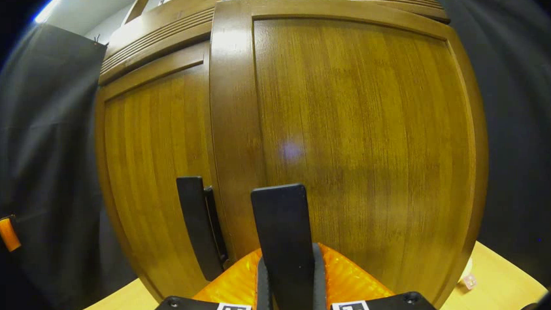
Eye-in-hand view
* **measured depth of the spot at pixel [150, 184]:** 0.182 m
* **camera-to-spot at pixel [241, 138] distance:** 0.151 m
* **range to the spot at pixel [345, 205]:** 0.156 m
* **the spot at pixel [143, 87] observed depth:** 0.178 m
